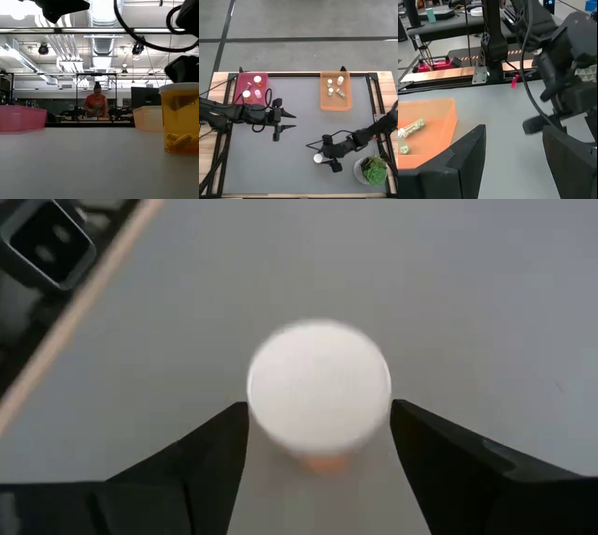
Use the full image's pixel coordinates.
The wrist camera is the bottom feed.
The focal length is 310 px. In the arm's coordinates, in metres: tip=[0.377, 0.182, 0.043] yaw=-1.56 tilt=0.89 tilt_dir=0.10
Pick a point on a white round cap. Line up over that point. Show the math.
White round cap: at (317, 390)
Spot straight below the gripper: (329, 419)
Error right in the image ≈ -0.003 m
Error up in the image ≈ 0.008 m
Image right, in the arm's axes = (cos(yaw), sin(yaw)) = (cos(-1.56), sin(-1.56)) = (0.011, -1.000)
Image up, in the arm's axes = (-sin(yaw), cos(yaw)) = (1.000, 0.011)
Move = error right × image right + error up × image up = -0.003 × (0.011, -1.000) + 0.008 × (1.000, 0.011) = (0.008, 0.003) m
New position = tip + move = (0.377, 0.182) + (0.008, 0.003) = (0.385, 0.185) m
Distance to move = √(0.008² + 0.003²) = 0.009 m
Lined up before the move (within 0.02 m)? 0.009 < 0.02, so yes
